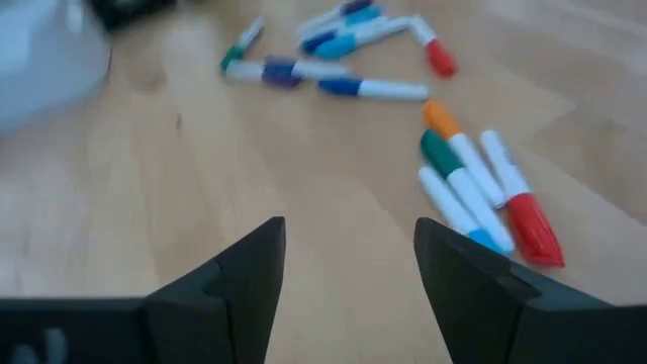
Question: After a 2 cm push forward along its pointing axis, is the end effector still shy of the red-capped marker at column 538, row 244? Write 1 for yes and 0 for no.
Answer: 1

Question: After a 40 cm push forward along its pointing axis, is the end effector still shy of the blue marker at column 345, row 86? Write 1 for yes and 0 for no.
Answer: 0

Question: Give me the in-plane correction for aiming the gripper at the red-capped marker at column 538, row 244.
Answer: 9.3 cm to the right and 2.7 cm down.

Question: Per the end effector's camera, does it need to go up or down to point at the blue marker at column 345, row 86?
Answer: Up.

